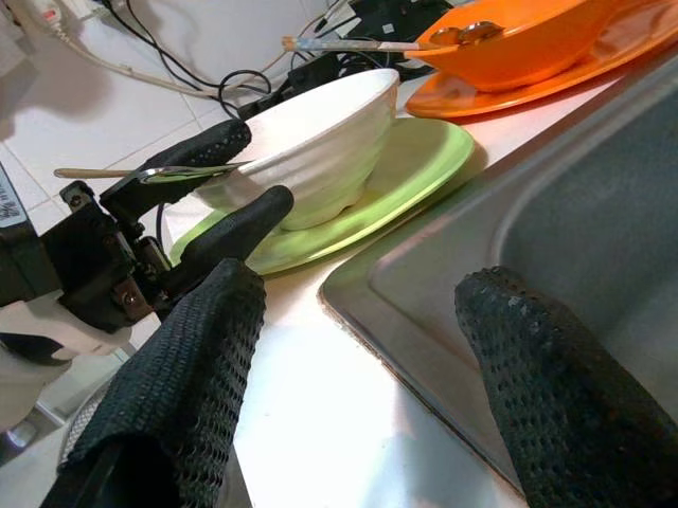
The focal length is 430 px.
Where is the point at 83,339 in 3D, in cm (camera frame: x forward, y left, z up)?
(17.7, 10.8, -3.9)

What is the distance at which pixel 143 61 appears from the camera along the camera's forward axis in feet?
2.211

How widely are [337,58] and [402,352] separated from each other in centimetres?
52.4

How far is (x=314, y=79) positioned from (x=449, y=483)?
54.3cm

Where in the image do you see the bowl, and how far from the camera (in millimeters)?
[317,138], 205 millimeters

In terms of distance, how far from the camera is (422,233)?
213mm

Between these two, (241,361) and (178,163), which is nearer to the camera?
(241,361)

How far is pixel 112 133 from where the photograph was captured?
2.265 ft

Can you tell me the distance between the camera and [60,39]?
619 mm

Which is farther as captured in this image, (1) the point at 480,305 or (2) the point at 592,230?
(2) the point at 592,230

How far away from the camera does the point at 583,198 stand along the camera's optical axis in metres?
0.225

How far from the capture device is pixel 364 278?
0.199 m

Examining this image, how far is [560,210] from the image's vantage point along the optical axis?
0.710 feet

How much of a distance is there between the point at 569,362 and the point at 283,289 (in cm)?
18.0

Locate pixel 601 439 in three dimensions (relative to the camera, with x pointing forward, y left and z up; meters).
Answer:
(0.057, -0.036, -0.026)

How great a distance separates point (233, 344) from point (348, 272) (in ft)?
0.444

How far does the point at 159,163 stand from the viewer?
202 millimetres

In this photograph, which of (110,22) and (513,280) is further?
(110,22)
